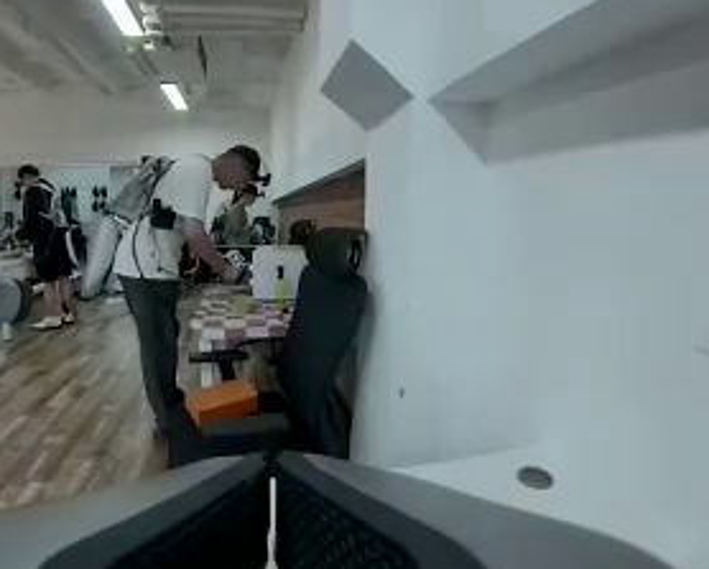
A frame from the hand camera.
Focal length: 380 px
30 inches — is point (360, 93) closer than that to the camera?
No.
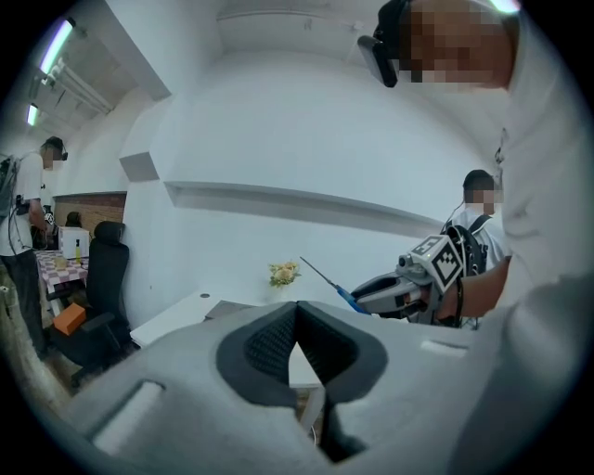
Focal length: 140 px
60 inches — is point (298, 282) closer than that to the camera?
Yes.
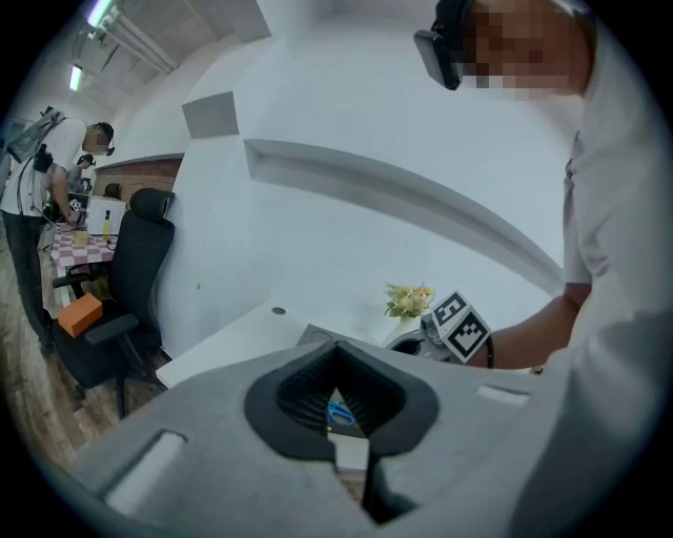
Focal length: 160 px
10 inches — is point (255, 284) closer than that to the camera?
No.
